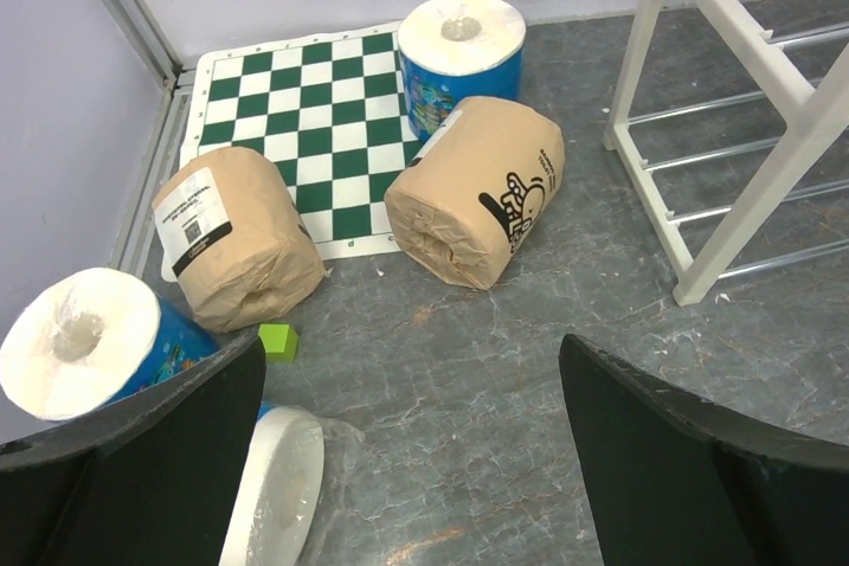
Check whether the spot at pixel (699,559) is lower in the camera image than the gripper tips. yes
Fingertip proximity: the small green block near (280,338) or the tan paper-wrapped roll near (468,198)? tan paper-wrapped roll
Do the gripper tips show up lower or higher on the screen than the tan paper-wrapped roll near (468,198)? lower
